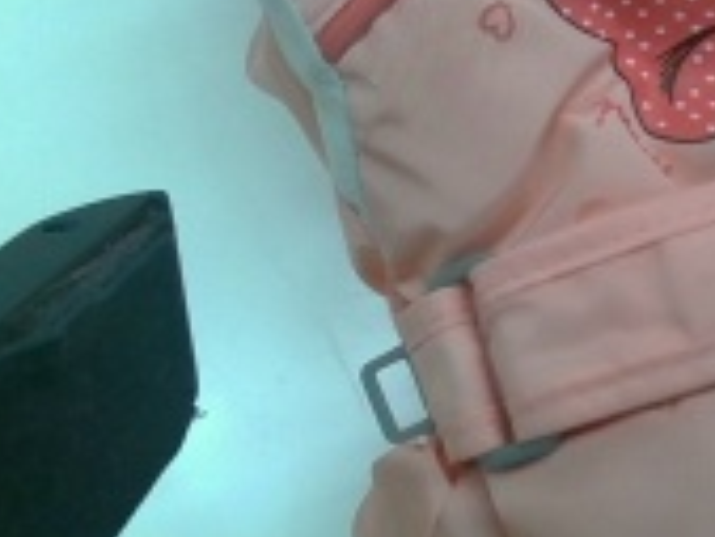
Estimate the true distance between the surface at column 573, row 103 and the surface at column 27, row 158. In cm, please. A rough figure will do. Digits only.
14

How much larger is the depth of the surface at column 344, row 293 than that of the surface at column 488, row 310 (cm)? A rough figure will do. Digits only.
9

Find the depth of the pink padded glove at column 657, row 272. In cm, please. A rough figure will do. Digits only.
10

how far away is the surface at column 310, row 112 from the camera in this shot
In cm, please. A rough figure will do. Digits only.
13

